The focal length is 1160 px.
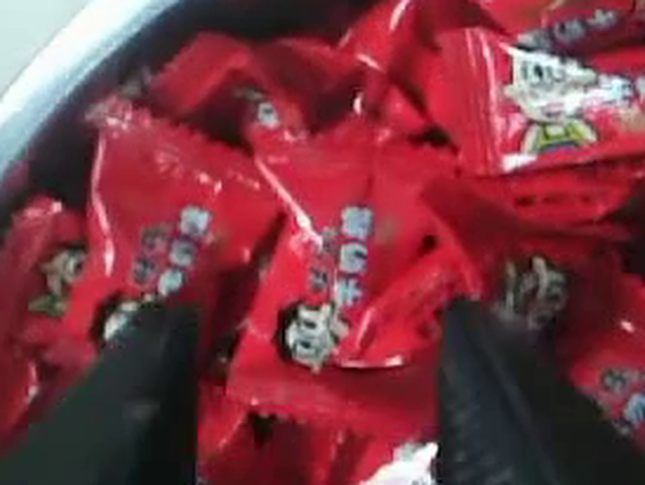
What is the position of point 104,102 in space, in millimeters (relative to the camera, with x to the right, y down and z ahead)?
(-32, -21, 172)

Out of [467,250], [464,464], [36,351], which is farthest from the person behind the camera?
[36,351]

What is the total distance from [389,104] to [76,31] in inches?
1.86

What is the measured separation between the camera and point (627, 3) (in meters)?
0.152

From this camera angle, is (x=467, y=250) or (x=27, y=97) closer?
(x=467, y=250)

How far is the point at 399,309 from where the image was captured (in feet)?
0.525

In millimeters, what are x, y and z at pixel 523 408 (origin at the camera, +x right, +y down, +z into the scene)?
(16, 13, 95)

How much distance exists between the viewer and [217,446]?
187 millimetres

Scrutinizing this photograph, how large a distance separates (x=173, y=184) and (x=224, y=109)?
1.4 cm

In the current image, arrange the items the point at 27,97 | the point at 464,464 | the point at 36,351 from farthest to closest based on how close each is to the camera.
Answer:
the point at 36,351 → the point at 27,97 → the point at 464,464

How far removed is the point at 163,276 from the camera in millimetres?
172

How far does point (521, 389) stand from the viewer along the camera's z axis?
98 millimetres

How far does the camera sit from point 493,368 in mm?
102

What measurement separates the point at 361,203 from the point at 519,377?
6.9 centimetres

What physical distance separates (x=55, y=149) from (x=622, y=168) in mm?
83

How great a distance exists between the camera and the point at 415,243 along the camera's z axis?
0.542 ft

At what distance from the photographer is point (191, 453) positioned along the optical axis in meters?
0.118

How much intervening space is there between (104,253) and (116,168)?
1.3cm

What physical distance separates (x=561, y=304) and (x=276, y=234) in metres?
0.043

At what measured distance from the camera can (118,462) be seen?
0.088 metres

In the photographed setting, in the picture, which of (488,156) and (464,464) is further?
(488,156)

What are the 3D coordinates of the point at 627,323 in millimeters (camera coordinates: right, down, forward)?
(42, 11, 165)
